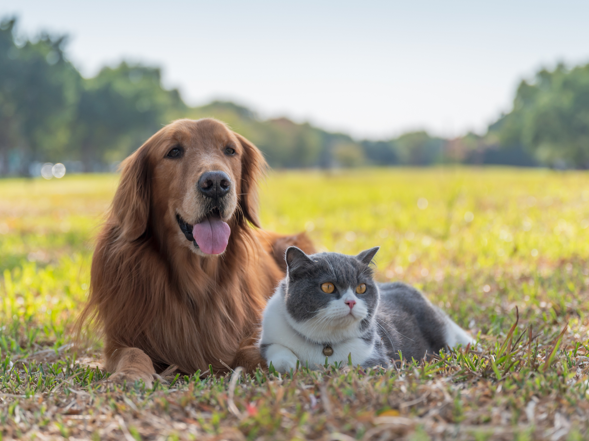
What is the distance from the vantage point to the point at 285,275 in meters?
4.13

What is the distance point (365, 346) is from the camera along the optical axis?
2721 millimetres

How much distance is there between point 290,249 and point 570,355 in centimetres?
171

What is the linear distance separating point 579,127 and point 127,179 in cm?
4460

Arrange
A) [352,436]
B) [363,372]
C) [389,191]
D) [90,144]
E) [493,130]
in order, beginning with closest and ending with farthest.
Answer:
[352,436] → [363,372] → [389,191] → [90,144] → [493,130]

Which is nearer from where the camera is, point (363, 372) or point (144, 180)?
point (363, 372)

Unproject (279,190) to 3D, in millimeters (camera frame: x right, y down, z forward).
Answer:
(-728, -1470, 24290)

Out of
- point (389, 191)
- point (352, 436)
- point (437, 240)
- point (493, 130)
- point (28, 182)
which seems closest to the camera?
point (352, 436)

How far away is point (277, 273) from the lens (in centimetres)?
408

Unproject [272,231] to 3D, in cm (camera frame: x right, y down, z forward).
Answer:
(-21, 11, 475)

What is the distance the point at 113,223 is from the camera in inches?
132

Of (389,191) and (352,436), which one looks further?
(389,191)

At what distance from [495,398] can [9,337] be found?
3.56 meters

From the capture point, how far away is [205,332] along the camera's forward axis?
3.18m

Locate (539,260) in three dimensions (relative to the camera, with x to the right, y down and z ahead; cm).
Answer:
(291, 48, 591)

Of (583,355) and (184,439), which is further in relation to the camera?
(583,355)

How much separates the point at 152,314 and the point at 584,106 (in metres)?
44.8

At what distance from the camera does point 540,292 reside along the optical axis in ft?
15.0

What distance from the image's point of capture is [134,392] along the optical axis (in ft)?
7.73

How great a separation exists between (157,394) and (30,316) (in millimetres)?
2679

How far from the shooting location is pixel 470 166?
4754cm

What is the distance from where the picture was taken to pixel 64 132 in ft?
169

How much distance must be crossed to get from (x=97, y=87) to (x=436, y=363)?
59766 millimetres
